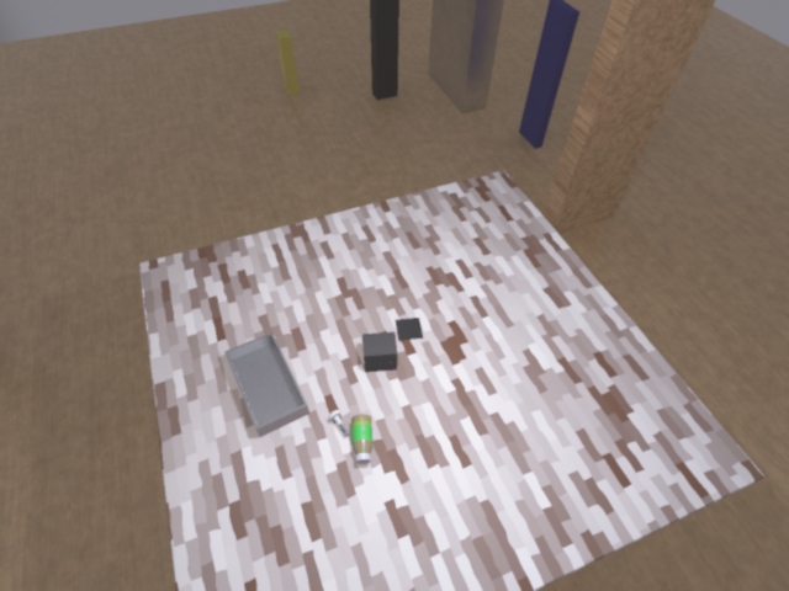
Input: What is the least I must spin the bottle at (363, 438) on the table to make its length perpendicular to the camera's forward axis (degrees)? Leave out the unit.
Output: 85
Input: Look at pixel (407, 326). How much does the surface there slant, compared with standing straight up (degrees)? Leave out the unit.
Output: 90
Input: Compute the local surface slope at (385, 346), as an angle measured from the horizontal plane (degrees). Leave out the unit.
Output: 0
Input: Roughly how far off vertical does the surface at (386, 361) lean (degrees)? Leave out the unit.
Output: 0
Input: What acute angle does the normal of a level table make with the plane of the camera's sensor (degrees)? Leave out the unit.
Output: 51
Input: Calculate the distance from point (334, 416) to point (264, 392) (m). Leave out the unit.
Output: 0.180
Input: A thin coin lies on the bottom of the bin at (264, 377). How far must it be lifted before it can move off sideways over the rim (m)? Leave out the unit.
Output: 0.036
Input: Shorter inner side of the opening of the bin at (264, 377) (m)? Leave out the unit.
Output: 0.106
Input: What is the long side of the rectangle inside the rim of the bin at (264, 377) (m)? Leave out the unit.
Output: 0.208
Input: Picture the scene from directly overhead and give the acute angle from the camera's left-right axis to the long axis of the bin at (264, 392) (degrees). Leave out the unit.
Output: 61
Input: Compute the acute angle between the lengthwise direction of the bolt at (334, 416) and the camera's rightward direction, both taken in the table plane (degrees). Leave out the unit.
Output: 55
